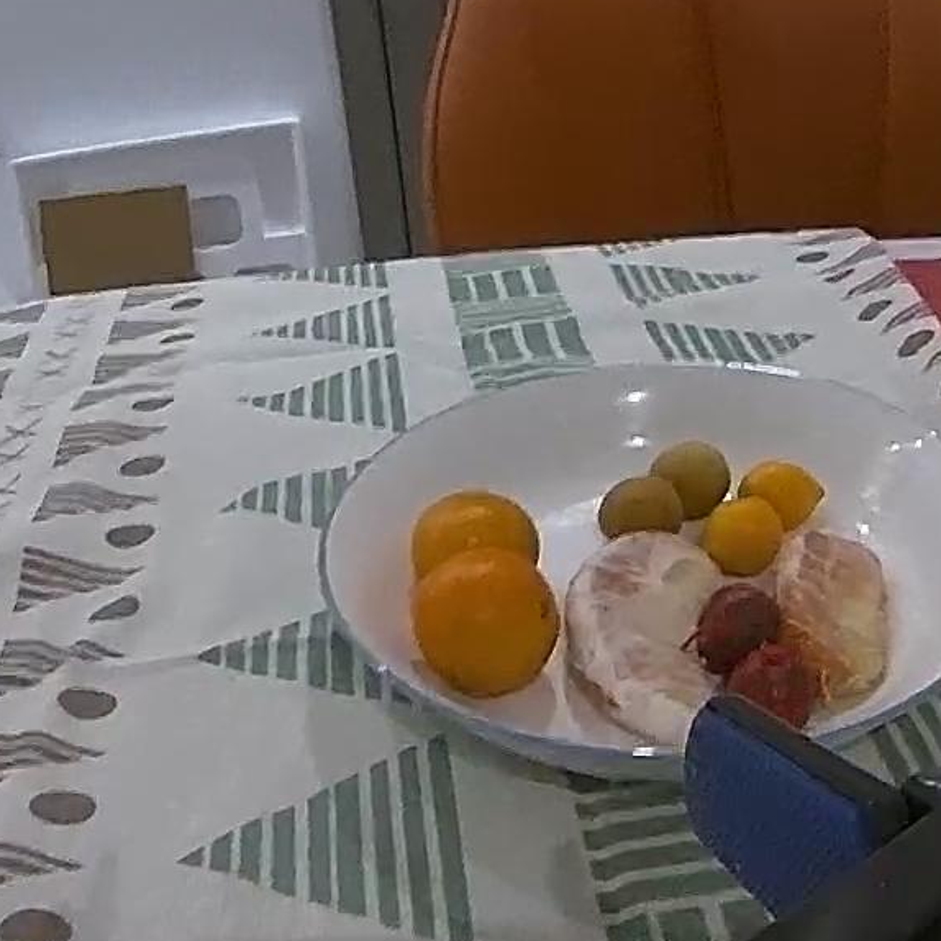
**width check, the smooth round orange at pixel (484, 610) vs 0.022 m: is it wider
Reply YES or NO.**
YES

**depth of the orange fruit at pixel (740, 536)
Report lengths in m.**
0.358 m

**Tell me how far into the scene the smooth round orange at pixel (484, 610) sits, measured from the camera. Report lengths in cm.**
32.3 cm

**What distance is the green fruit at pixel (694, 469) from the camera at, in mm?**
388 mm

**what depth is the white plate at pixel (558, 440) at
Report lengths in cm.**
42.0 cm

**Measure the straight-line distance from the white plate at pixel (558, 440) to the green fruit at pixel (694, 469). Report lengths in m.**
0.051 m

